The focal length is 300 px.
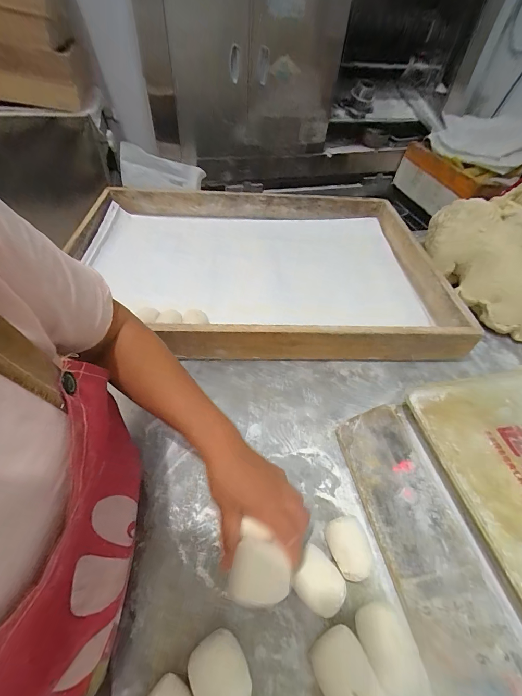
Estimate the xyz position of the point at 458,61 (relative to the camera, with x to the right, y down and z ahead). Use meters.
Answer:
(0.893, -1.297, 1.358)

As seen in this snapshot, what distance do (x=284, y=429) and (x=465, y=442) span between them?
0.240 metres

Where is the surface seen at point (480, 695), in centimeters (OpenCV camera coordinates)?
(20.0, 31.6, 27.3)

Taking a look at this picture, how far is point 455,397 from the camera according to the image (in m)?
0.415

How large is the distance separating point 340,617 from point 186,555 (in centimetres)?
18.5

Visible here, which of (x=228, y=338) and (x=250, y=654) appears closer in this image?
(x=250, y=654)

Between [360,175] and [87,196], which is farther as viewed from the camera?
[360,175]

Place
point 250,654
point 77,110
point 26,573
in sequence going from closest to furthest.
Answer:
point 26,573, point 250,654, point 77,110

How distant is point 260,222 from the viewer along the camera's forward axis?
0.886 metres

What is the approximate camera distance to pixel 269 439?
1.506ft

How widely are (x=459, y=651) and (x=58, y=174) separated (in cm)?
159.1

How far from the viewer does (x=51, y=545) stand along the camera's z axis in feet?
0.650

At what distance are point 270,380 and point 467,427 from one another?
0.293 metres

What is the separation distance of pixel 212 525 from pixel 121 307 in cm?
29.7

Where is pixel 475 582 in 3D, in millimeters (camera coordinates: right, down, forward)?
(218, 238, 304)

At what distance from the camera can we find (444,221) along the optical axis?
2.428ft

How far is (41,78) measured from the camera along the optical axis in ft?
3.330

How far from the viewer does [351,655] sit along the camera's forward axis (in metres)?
0.290

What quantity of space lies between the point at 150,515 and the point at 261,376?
0.873ft

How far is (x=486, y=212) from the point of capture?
2.200 feet

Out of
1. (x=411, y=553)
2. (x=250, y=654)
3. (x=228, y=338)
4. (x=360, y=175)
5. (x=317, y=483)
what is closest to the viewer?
(x=250, y=654)

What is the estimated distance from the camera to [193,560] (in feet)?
1.166

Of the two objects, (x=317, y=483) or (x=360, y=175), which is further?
(x=360, y=175)
